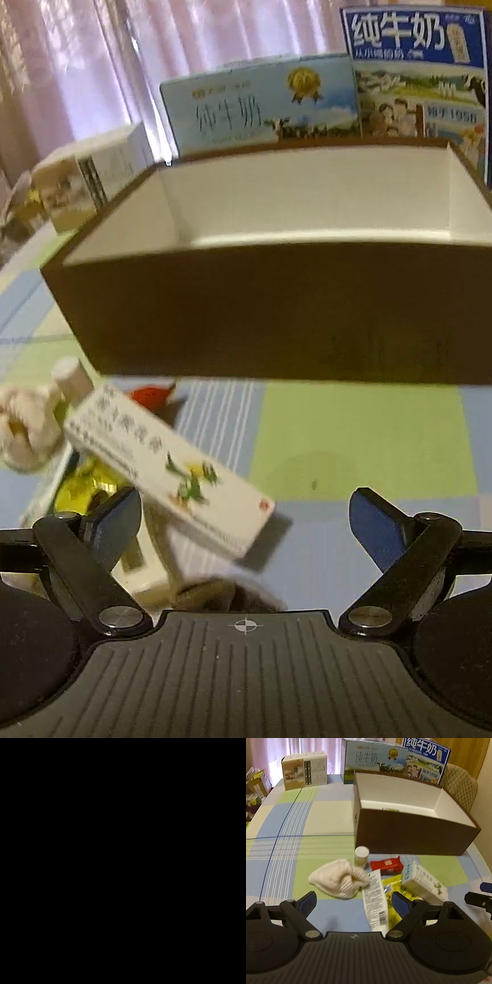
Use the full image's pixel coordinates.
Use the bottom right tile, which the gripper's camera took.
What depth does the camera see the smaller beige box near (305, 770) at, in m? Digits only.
0.455

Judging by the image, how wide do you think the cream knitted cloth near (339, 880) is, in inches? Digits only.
3.3

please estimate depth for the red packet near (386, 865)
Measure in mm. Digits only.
283

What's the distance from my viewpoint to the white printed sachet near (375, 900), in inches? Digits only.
9.6

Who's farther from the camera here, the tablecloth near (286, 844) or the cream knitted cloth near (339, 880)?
tablecloth

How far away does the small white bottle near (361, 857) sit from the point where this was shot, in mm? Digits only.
267

